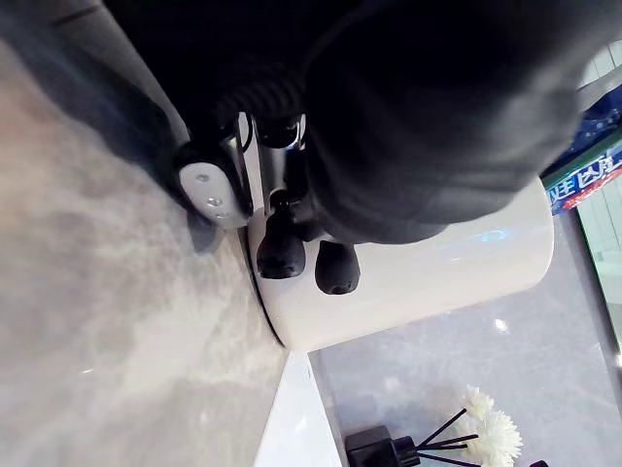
<question>distance from the spot at pixel (290, 343) to the cup at pixel (437, 273)?</question>
<answer>9.0 cm</answer>
<question>Which is nearest the camera out of the spot at pixel (214, 272) and the cup at pixel (437, 273)?</question>
<answer>the spot at pixel (214, 272)</answer>
<question>What distance separates the spot at pixel (350, 284) from the camera?</question>
<answer>12.0 cm</answer>
<question>Is the spot at pixel (160, 241) in excess of 10 cm from the lens? (Y/N)</question>
<answer>N</answer>
<question>Distance of the spot at pixel (290, 343) from the lens?</question>
<answer>16.8 cm</answer>
<question>Depth of the spot at pixel (434, 218) from the viewer?</question>
<answer>6.5 cm</answer>
<question>which is nearer, the spot at pixel (238, 317) or the spot at pixel (98, 67)</question>
<answer>the spot at pixel (98, 67)</answer>
<question>How much distance lies between the spot at pixel (98, 67) and the spot at pixel (214, 272), point to point?</question>
<answer>6.4 cm</answer>
